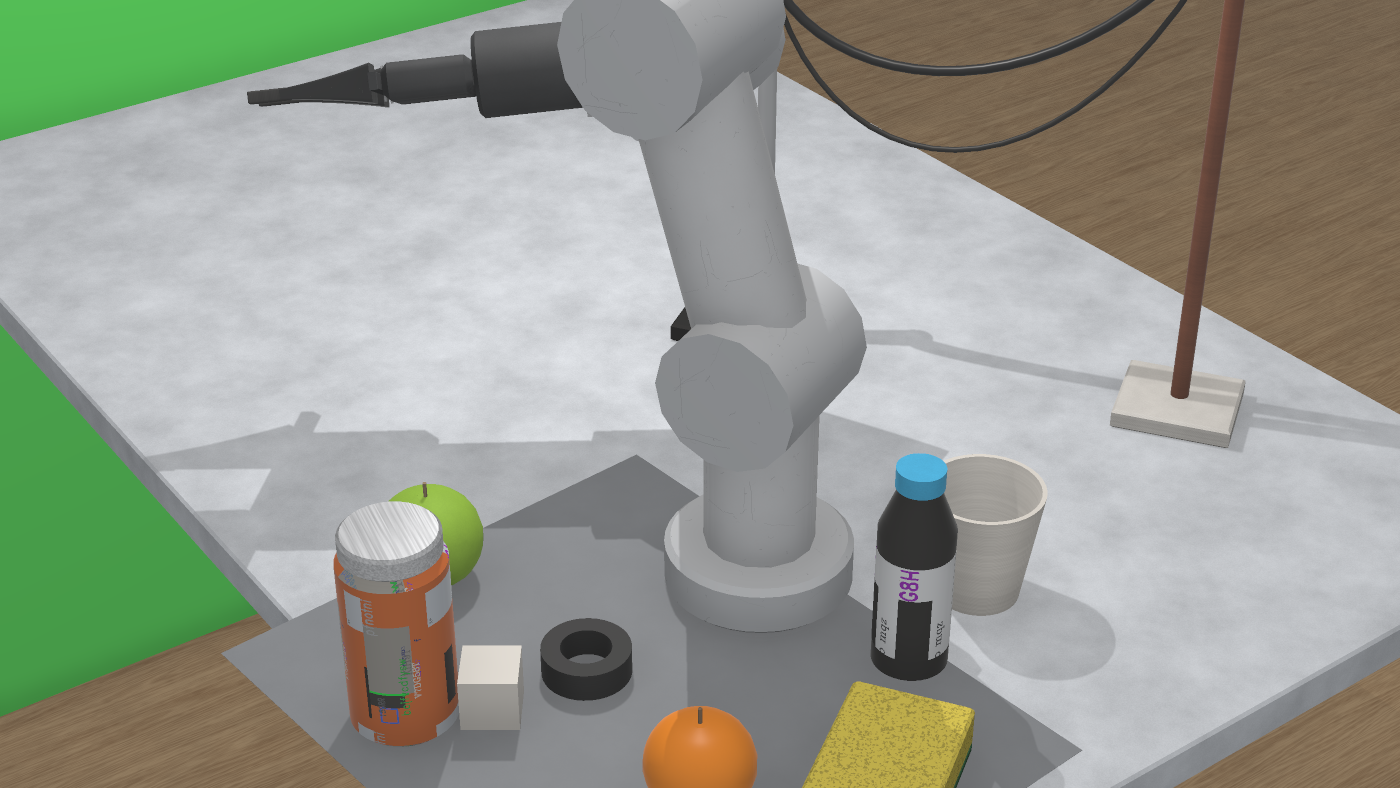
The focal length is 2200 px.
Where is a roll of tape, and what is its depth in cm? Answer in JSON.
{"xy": [588, 674], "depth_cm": 132.0}
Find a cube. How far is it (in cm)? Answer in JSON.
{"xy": [490, 688], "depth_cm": 128.9}
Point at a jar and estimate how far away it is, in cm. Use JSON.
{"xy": [396, 623], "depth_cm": 123.8}
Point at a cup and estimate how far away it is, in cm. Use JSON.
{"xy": [992, 545], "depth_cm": 135.8}
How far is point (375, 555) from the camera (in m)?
1.223
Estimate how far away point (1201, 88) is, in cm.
354.3
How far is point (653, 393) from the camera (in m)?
1.620
